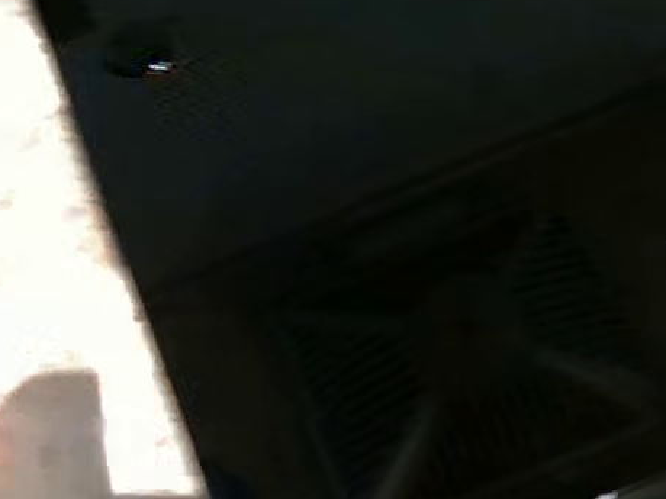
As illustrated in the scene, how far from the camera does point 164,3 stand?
15.1 cm

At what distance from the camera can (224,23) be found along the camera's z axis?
14.8 centimetres

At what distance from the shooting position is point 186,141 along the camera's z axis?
0.487 ft

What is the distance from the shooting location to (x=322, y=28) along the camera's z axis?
14.7 cm

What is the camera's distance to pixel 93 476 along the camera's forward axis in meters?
0.128

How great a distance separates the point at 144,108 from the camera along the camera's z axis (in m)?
0.147
